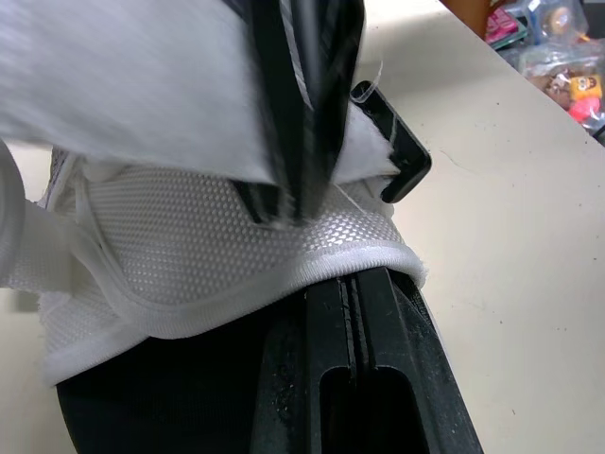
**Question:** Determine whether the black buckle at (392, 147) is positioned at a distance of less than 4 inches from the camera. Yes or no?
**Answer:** yes

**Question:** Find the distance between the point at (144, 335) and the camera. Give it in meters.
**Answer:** 0.09 meters

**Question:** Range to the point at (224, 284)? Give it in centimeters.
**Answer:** 8 centimeters

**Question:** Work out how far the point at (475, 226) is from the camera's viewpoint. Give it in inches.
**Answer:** 5 inches

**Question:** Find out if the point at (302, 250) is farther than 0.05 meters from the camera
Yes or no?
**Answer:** yes

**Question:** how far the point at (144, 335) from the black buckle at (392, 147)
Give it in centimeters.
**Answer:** 8 centimeters

